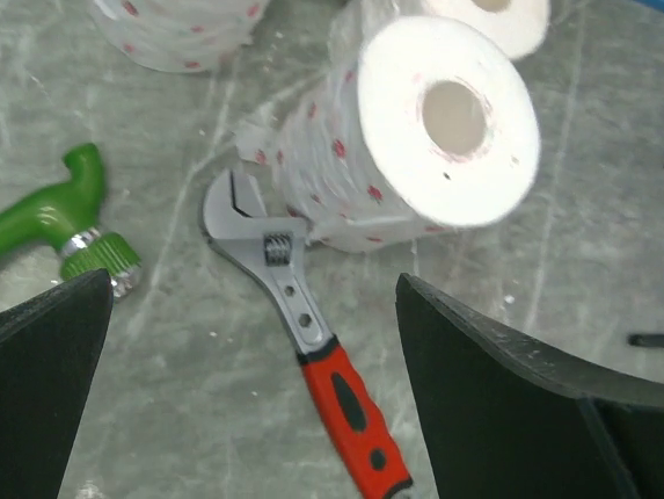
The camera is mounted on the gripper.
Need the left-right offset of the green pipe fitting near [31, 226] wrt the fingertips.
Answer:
Left 11.7 centimeters
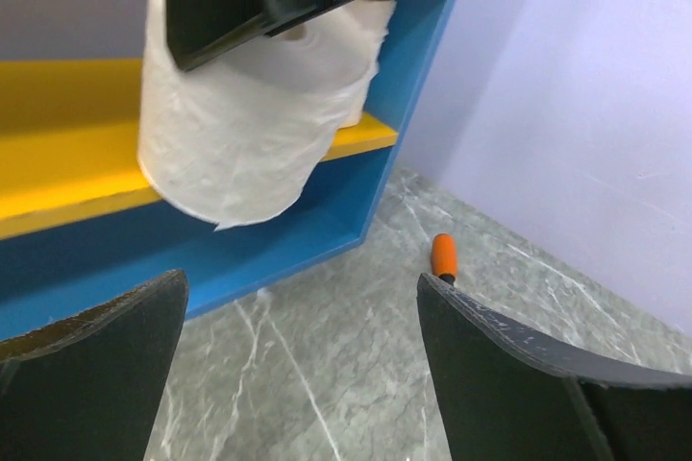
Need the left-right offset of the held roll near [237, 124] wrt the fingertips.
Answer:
Left 3.1 centimeters
